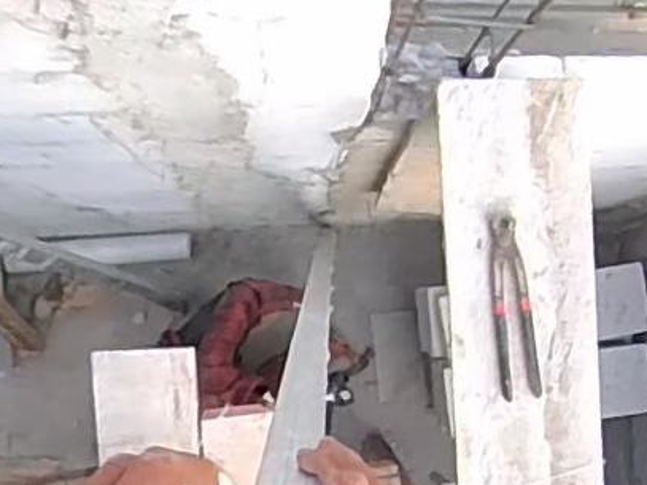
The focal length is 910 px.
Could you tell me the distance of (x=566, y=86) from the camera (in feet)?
3.583

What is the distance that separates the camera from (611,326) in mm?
2460

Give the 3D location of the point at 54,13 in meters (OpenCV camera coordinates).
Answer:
(-0.223, -0.191, 0.859)

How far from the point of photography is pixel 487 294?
108.1 centimetres

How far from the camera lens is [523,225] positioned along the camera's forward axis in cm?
108.1

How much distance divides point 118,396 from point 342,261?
184.3 centimetres

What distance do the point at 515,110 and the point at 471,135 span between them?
2.39 inches

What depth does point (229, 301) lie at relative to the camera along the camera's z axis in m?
2.553

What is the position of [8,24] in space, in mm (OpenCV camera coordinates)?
(-278, -192, 915)

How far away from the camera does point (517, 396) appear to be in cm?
106.8

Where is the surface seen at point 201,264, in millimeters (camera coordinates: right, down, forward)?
(-364, 79, 2939)

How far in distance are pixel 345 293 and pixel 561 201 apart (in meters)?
1.898

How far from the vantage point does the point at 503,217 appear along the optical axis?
3.525 ft

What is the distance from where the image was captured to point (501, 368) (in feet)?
3.524

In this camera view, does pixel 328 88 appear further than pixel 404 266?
No

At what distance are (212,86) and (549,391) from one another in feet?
1.771

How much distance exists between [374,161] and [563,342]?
113.0 cm

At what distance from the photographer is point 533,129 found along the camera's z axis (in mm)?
1095

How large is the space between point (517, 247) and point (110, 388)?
1.657 feet
